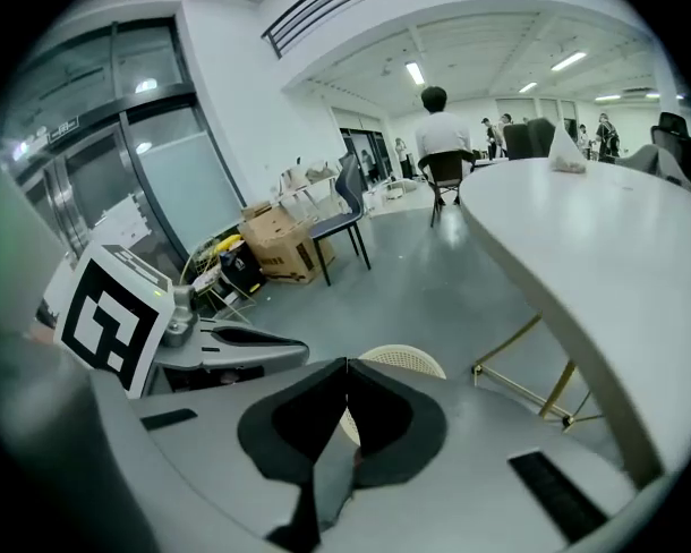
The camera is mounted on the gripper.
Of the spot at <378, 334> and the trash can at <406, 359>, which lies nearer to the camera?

The trash can at <406, 359>.

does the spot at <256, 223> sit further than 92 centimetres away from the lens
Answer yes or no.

Yes.

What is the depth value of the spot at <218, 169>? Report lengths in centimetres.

161.9 centimetres.

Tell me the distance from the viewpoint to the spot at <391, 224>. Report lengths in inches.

80.7 inches.

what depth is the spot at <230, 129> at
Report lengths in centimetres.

136.6 centimetres.

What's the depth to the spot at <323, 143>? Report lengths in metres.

2.600 metres.

